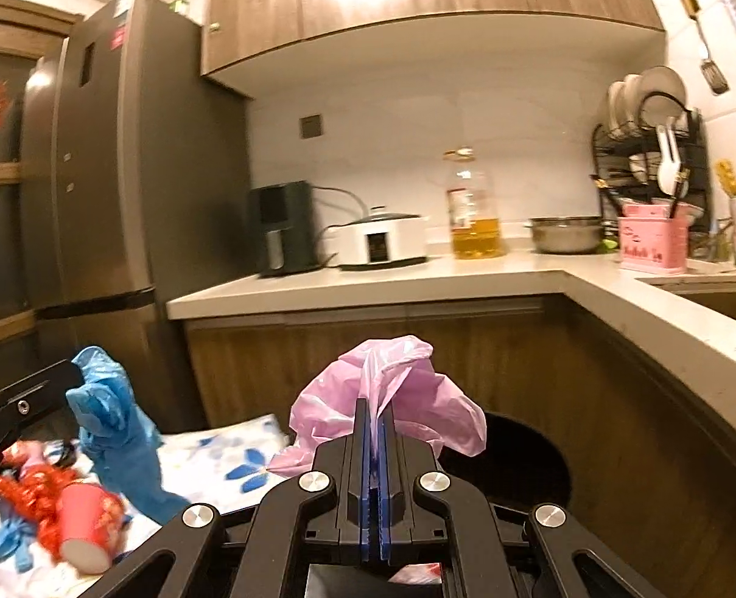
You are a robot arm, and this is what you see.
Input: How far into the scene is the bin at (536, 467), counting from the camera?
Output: 11.4 in from the camera.
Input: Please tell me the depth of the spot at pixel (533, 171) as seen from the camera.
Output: 46.3 in from the camera.
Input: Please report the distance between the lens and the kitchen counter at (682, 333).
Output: The camera is 9.9 in from the kitchen counter at (682, 333).
